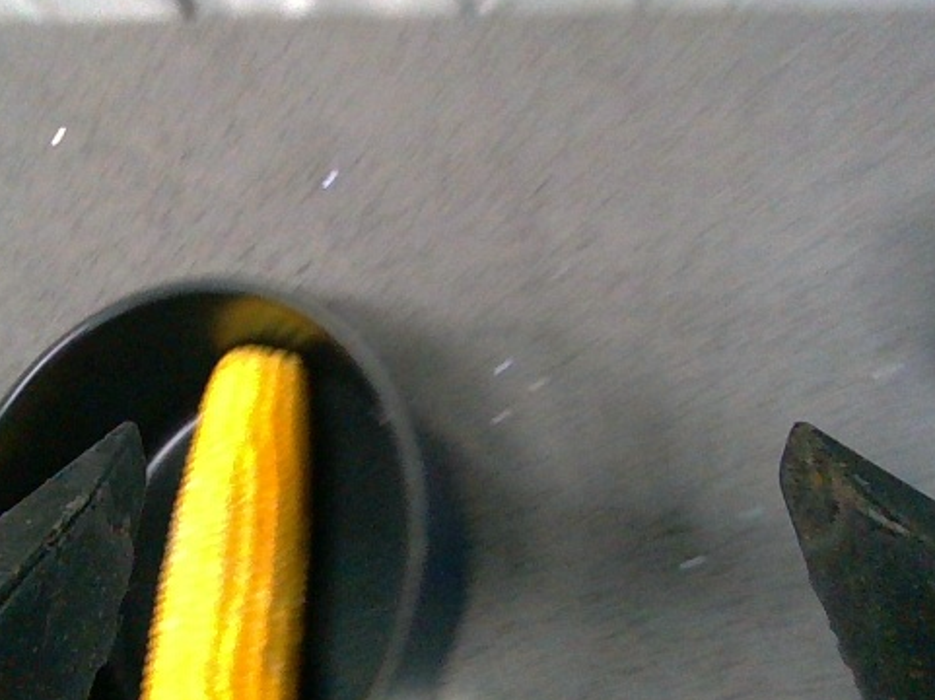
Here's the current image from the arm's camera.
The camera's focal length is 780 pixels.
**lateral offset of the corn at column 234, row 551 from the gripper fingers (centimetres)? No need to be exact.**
6 left

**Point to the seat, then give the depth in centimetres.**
No seat in this image.

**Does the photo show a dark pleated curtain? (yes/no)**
No.

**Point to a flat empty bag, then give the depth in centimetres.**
Can't see any flat empty bag.

